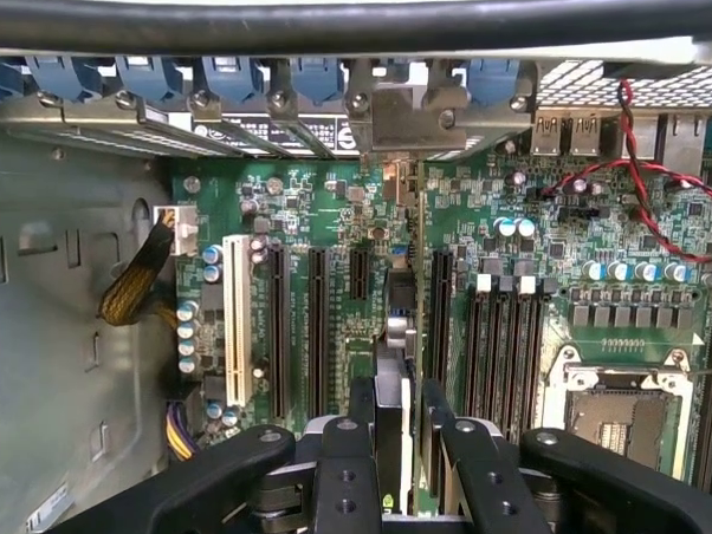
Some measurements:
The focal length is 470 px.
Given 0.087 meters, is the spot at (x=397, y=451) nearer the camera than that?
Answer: no
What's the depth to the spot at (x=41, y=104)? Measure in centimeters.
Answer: The distance between the lens and the spot at (x=41, y=104) is 12.1 centimeters.
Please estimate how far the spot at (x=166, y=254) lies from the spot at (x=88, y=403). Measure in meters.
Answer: Taking depth into account, the spot at (x=166, y=254) and the spot at (x=88, y=403) are 0.067 meters apart.
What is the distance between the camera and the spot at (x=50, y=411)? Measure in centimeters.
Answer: Seen from the camera, the spot at (x=50, y=411) lies at a depth of 16.2 centimeters.
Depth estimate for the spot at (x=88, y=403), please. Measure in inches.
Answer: From the lens, the spot at (x=88, y=403) is about 7.2 inches away.
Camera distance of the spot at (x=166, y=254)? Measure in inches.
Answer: From the viewpoint of this photo, the spot at (x=166, y=254) is 7.2 inches away.
